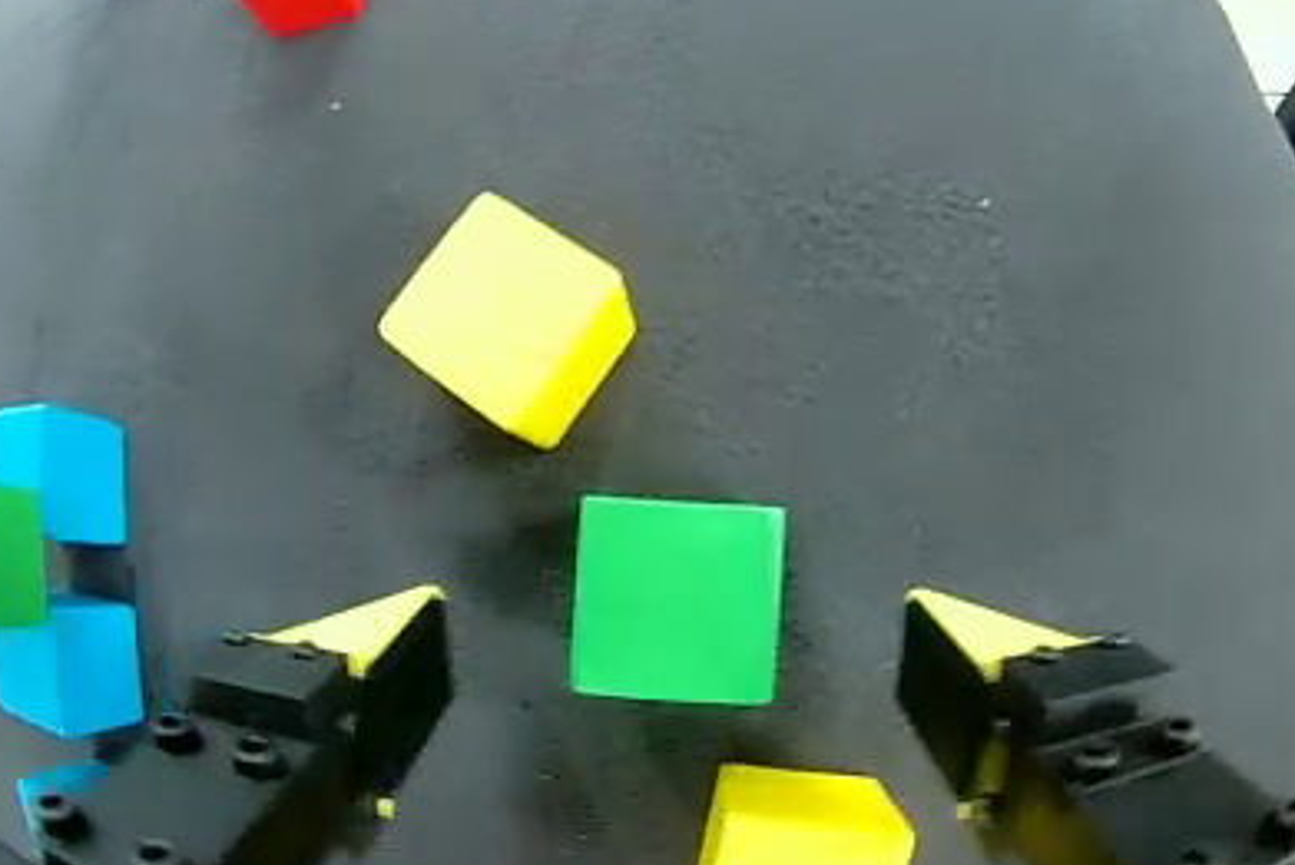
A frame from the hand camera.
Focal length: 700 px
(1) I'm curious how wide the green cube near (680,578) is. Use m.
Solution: Best guess: 0.029 m.
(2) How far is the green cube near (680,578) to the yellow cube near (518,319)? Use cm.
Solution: Looks like 4.6 cm.
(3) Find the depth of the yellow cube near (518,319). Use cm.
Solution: About 10.7 cm from the camera.
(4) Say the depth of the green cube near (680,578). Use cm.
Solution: About 9.6 cm.
